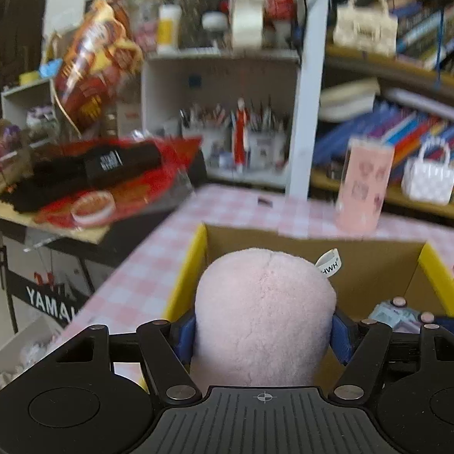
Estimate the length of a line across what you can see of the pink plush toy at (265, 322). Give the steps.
Physical size ≈ 5.7 cm
Endpoints: (196, 318), (331, 327)
Size in pixels = sqrt((331 - 196)^2 + (327 - 318)^2) = 135 px
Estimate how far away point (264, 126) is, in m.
0.719
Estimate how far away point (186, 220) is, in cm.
48.7
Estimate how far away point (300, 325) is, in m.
0.108
